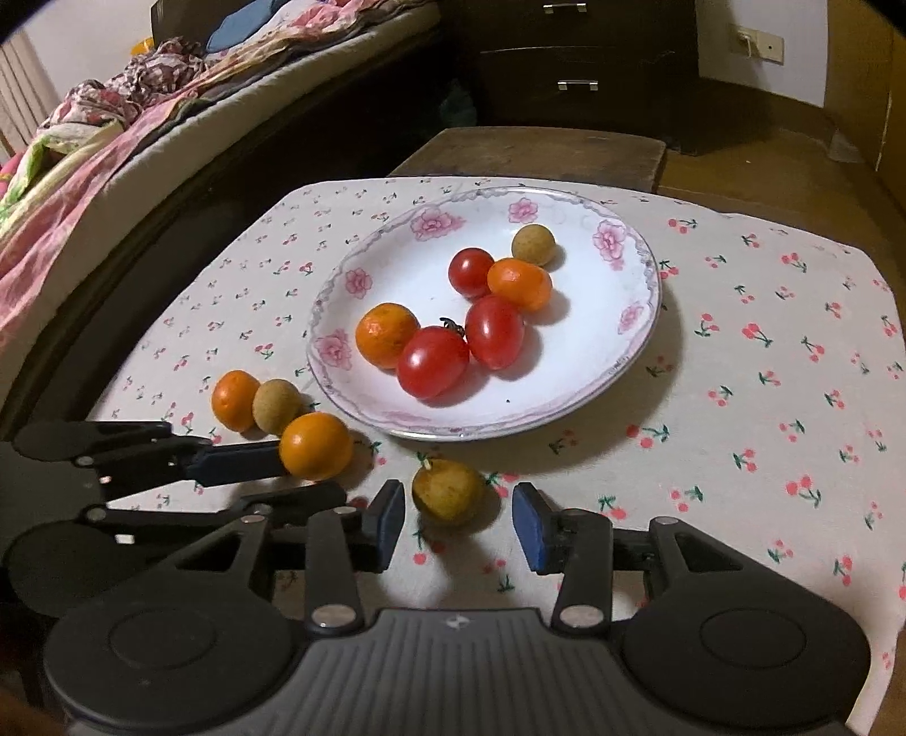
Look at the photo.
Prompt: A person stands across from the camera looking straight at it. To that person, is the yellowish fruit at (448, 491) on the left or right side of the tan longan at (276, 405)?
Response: Left

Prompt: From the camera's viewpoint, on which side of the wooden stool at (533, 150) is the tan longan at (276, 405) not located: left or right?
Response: Right

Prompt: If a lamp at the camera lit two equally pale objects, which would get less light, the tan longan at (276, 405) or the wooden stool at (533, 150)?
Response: The wooden stool

